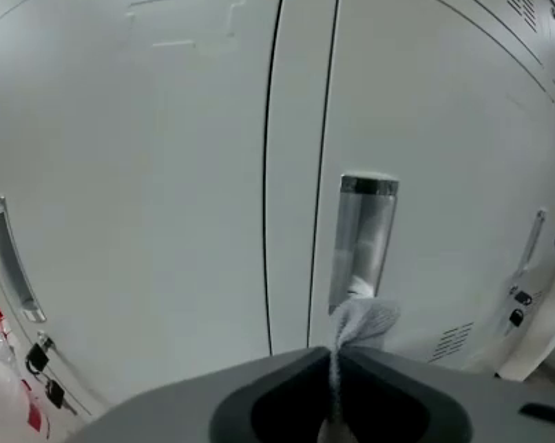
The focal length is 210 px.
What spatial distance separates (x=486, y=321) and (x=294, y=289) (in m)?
0.308

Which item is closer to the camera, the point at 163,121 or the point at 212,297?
the point at 163,121

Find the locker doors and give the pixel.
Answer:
(138, 172)

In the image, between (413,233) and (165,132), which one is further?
(413,233)

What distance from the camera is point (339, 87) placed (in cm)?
10.3

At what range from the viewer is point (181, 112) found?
0.102 meters

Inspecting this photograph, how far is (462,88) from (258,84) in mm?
141

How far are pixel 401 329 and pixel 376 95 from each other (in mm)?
198

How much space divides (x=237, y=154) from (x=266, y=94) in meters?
0.034

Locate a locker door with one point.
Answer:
(138, 143)

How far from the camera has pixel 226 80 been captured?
0.327 ft

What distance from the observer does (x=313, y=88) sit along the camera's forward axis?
0.103 metres

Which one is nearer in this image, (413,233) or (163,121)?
(163,121)

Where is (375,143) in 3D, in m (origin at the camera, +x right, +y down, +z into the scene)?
(0.056, -0.048, 0.112)

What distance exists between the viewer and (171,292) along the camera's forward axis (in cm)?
12.8

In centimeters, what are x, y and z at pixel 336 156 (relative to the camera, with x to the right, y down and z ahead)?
(3.2, -3.8, 11.3)

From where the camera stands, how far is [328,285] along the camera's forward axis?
0.135m

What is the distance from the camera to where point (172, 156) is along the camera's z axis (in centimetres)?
10.8

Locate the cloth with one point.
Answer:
(362, 318)

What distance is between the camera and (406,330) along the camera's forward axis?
16.1cm
